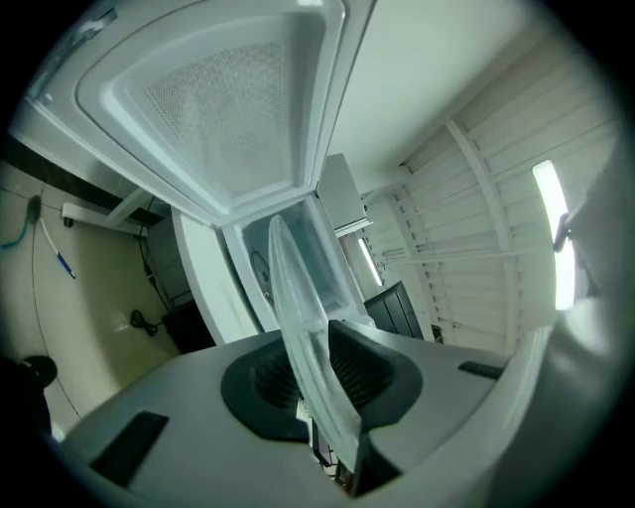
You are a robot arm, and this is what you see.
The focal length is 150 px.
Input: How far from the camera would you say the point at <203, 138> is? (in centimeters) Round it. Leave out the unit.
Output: 11
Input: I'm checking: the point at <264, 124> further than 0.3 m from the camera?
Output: No.
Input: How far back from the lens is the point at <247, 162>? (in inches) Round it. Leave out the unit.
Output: 7
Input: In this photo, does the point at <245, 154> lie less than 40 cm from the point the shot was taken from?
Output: Yes.
